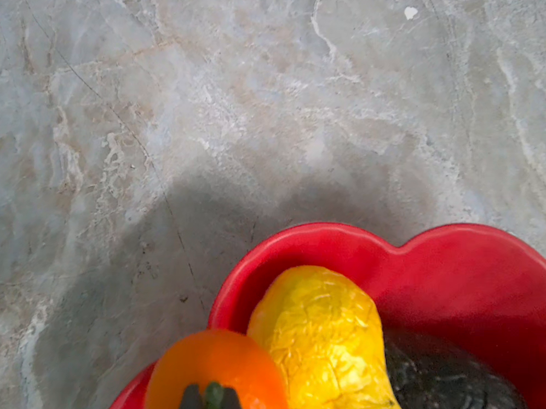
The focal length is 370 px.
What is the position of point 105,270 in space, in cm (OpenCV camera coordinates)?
(-8.7, 3.2, 18.0)

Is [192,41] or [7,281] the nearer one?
[7,281]

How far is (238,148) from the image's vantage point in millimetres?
204

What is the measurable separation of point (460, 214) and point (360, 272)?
9.3 cm

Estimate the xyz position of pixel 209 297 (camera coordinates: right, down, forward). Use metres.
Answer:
(-0.034, 0.046, 0.191)

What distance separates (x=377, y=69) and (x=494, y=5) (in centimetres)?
8.8

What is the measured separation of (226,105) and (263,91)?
0.075ft

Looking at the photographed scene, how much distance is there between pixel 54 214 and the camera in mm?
176

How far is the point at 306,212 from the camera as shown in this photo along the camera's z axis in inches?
8.25

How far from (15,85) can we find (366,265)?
197 mm

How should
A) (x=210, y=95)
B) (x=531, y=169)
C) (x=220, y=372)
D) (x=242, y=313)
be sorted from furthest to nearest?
(x=531, y=169), (x=210, y=95), (x=242, y=313), (x=220, y=372)

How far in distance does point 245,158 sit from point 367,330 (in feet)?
0.34

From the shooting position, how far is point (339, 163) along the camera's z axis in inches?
8.57

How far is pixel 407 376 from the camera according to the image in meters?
0.17

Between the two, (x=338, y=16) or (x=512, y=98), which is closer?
(x=338, y=16)

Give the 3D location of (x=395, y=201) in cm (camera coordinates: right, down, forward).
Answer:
(6.6, -0.2, 22.4)

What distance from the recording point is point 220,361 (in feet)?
0.35

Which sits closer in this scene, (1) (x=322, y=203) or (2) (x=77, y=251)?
(2) (x=77, y=251)

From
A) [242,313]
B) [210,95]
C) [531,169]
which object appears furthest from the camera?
[531,169]

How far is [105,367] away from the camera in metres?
0.17

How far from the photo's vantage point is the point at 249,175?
204 millimetres

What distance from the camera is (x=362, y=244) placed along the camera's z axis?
163mm

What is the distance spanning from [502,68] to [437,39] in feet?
0.14
